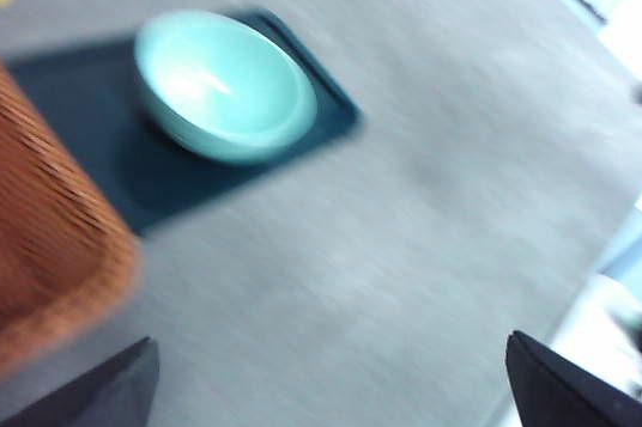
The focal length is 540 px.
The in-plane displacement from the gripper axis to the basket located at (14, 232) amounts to 18 centimeters to the left and 4 centimeters down.
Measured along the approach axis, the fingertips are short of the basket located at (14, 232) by 18 centimeters.
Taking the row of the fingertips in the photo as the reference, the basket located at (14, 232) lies above it.
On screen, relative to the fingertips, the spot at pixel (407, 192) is higher.
